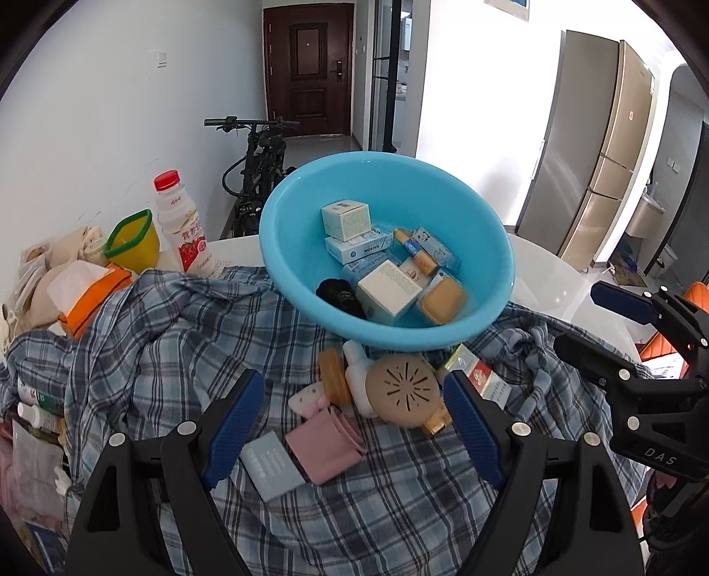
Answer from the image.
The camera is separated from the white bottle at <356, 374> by 28.0 centimeters.
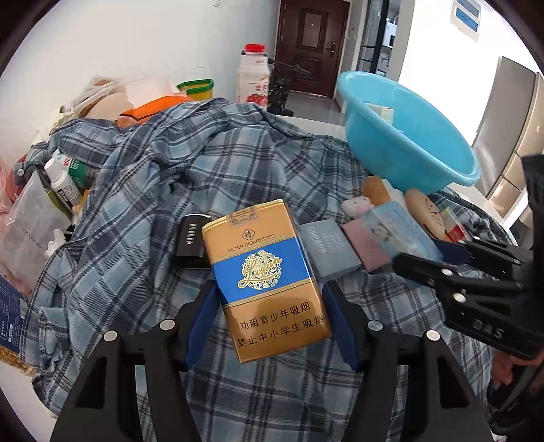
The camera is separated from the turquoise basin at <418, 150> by 19.1 centimeters.
